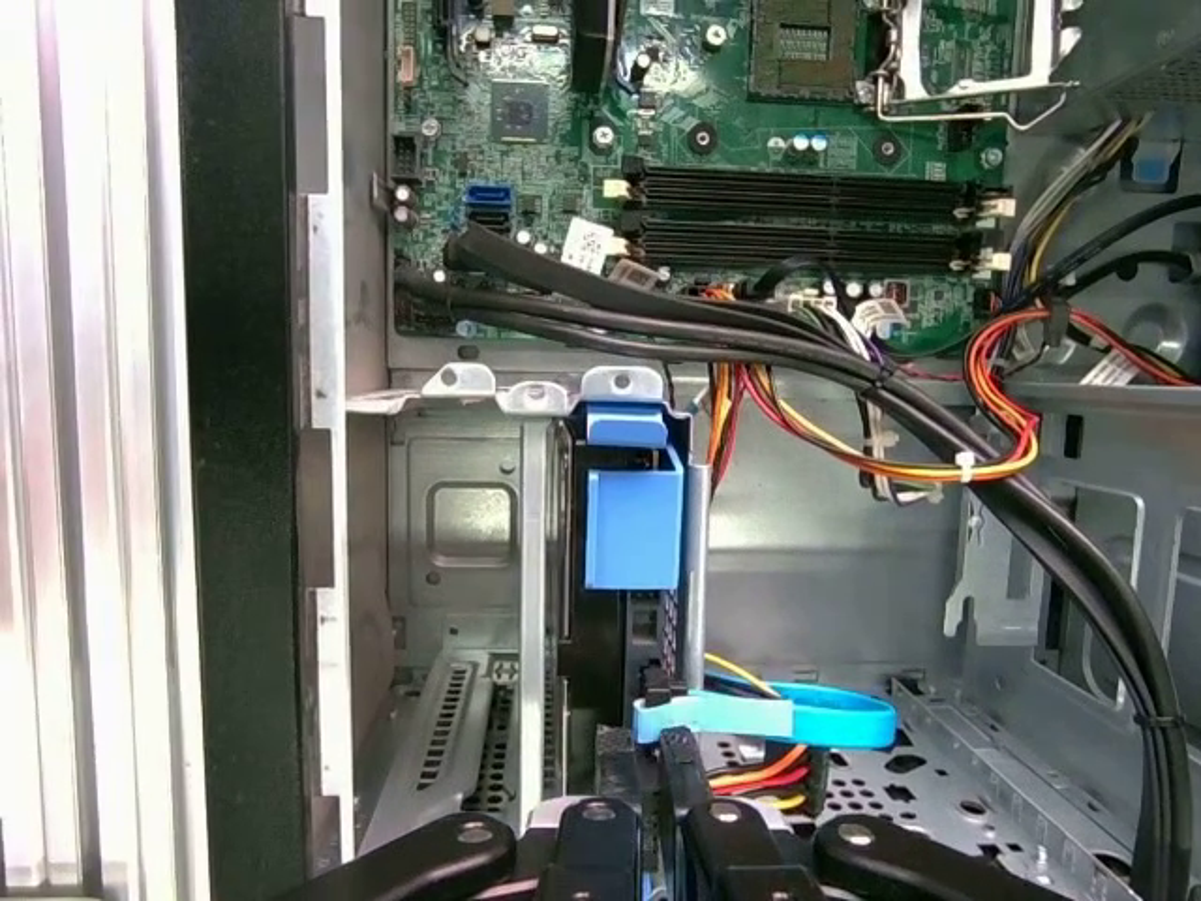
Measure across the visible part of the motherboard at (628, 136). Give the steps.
Real size ~ 23.8 cm
Edges: (391, 101), (1000, 192)
Size in pixels = sqrt((1000 - 391)**2 + (192 - 101)**2) = 616 px
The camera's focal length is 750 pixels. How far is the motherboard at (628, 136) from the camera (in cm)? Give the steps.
Distance from the camera = focal length * real size / size in pixels = 750 * 23.8 / 616 = 29.0 cm
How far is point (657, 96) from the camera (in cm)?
28.6
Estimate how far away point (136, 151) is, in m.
0.290
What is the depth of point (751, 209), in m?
0.287
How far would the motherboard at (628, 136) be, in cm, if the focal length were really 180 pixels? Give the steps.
Distance from the camera = focal length * real size / size in pixels = 180 * 23.8 / 616 = 7.0 cm
